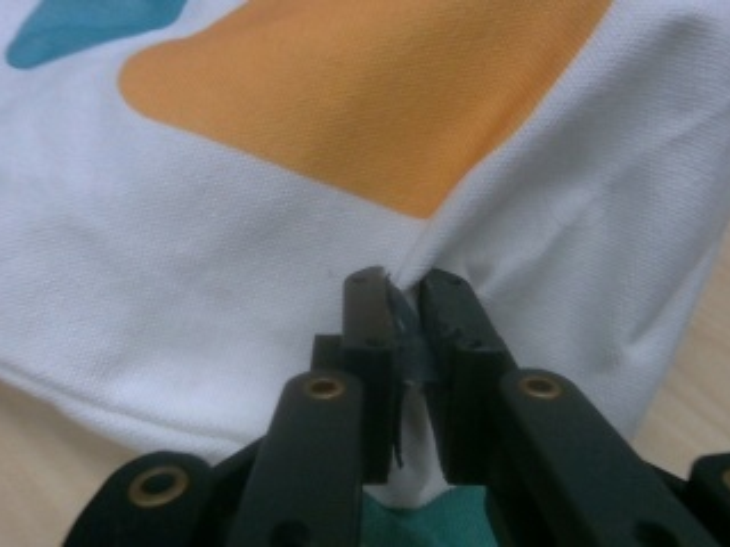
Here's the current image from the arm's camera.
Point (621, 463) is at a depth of six centimetres.
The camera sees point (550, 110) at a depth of nine centimetres.
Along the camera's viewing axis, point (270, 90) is fourteen centimetres out.
